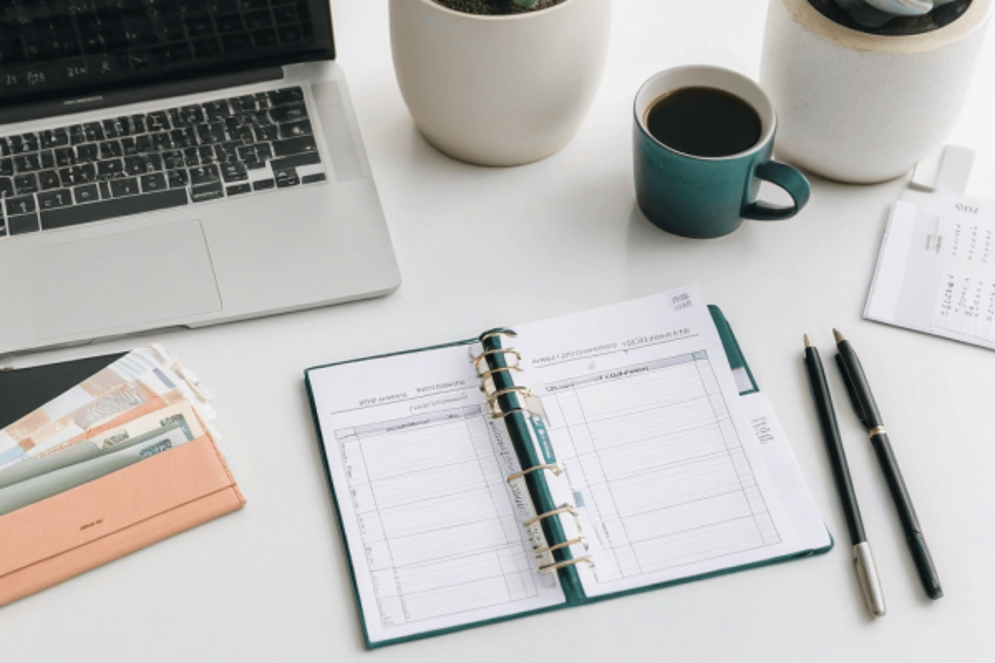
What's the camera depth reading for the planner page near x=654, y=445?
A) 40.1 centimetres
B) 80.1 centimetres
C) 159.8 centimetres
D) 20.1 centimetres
B
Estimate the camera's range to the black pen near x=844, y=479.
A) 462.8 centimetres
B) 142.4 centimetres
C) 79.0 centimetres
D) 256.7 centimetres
C
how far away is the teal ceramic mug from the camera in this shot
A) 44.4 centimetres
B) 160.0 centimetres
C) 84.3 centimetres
C
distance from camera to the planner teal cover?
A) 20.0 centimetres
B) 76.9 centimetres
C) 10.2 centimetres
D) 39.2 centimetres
B
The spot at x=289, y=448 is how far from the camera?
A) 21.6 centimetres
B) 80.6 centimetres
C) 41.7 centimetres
B
